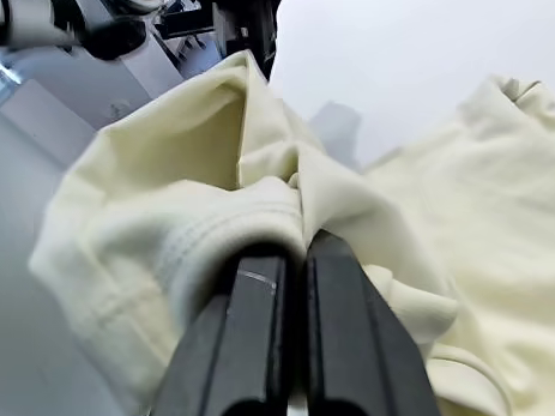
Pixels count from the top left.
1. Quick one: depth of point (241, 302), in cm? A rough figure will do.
6 cm
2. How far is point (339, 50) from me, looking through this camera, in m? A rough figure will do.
0.45 m
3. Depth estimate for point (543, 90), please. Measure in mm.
227 mm
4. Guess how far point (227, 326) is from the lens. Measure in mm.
61 mm
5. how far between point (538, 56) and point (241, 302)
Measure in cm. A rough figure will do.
29 cm
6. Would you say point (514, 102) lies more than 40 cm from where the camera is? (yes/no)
No
